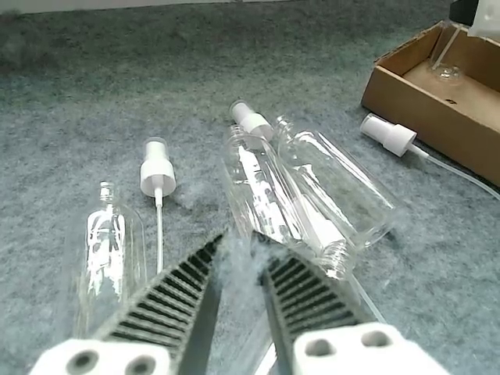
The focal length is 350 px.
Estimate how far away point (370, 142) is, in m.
0.302
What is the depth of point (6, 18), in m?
0.356
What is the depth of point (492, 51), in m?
0.361
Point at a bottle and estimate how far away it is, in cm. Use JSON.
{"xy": [105, 257], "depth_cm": 20.8}
